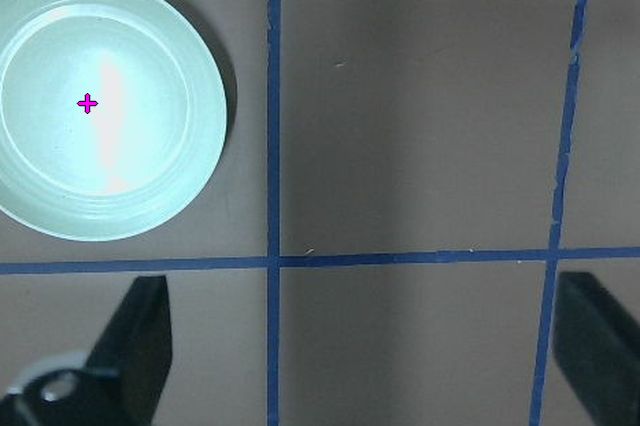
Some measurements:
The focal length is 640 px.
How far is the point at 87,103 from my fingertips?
0.371 metres.
